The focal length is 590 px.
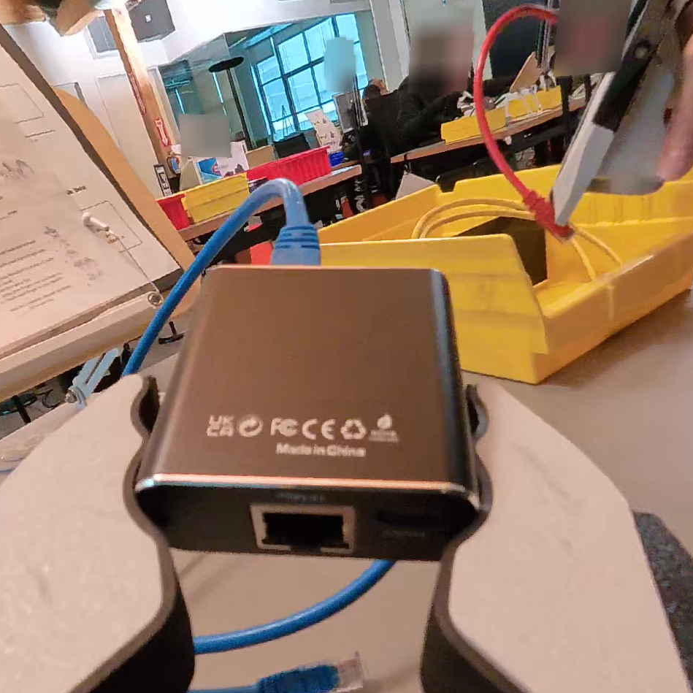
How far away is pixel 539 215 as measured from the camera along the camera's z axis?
0.394 metres

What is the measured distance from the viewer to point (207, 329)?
112 millimetres

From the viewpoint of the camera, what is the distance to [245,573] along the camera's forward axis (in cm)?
28.0

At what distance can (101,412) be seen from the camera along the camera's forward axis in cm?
10.6

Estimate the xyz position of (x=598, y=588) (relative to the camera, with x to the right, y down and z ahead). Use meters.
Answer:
(0.032, 0.032, 0.074)

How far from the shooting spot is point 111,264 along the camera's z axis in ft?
1.597

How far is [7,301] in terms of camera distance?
421 mm

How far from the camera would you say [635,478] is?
0.920 feet

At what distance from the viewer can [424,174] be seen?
3846mm

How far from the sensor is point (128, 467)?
93 millimetres

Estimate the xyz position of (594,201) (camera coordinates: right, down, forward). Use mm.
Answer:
(207, -114, 537)
